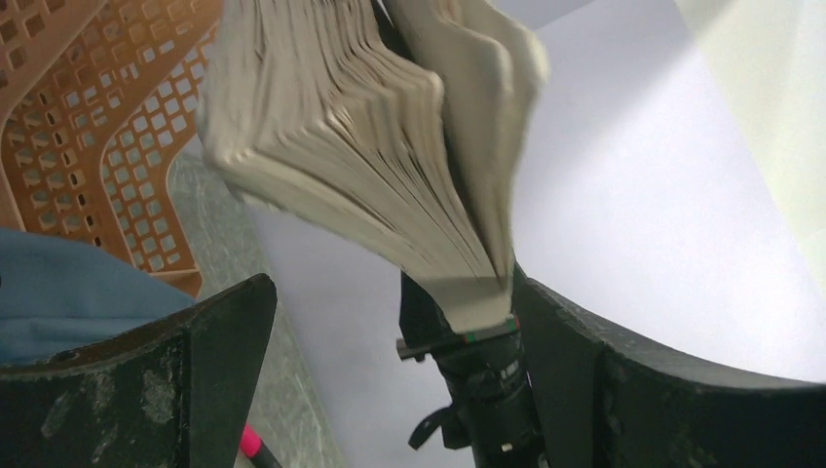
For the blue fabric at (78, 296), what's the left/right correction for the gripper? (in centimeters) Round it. For the blue fabric at (78, 296): 20 cm to the left.
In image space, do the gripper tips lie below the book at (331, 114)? Yep.
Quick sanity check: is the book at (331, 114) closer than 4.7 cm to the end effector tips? Nope
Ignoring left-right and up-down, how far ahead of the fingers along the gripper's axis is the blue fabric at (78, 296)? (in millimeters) 53 mm in the pointing direction.
